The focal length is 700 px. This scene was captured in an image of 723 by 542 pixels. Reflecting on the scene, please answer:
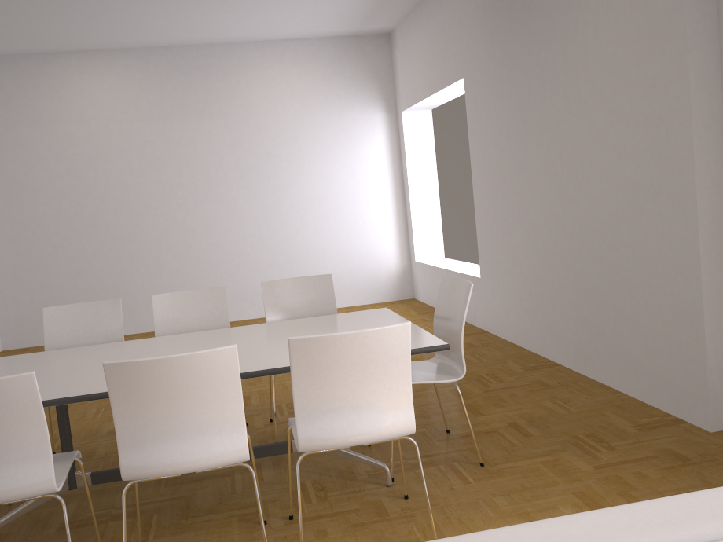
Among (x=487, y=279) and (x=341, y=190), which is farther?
(x=341, y=190)

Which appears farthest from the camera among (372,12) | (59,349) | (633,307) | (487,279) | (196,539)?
(372,12)

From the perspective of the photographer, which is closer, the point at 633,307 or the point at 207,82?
the point at 633,307

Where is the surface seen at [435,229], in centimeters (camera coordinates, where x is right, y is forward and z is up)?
(97, 911, 54)

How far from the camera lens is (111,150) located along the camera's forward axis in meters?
8.45

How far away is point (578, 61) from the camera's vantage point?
4569 mm

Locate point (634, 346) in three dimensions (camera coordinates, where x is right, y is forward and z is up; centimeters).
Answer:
(169, 434, -47)

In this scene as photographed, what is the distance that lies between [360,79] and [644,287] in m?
5.71

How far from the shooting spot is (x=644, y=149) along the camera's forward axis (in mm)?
3993

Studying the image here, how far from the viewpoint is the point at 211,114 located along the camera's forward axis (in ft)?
28.4

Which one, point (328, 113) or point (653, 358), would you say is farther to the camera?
point (328, 113)

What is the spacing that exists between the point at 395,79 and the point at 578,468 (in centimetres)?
656

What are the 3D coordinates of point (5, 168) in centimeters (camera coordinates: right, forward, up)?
(-425, 823, 123)

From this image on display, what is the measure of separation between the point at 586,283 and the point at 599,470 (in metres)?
1.72

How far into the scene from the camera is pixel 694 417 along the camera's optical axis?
12.7 feet

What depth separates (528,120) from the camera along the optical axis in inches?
212

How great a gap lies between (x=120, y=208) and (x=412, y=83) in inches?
153

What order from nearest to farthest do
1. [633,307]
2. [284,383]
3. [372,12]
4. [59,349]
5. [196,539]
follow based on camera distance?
[196,539] < [59,349] < [633,307] < [284,383] < [372,12]

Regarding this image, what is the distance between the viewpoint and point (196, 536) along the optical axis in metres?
3.10

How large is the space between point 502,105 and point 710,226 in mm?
2552

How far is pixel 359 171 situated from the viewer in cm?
908

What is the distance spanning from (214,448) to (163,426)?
0.68 ft

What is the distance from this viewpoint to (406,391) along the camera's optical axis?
277 centimetres
